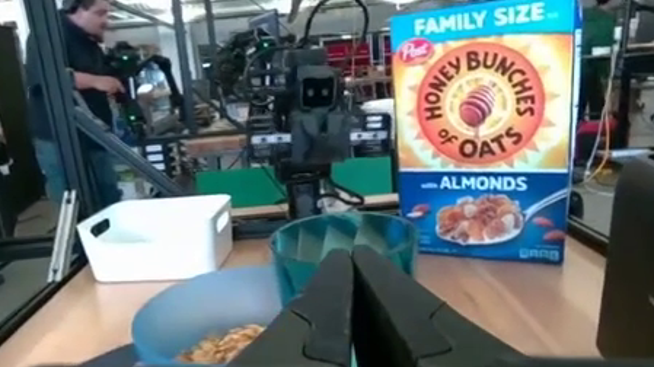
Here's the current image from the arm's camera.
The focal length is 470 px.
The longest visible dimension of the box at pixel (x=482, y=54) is 30.2 centimeters.
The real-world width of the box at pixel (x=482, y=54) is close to 19.6 centimeters.
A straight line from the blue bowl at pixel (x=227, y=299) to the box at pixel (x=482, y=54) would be 39.3 centimeters long.
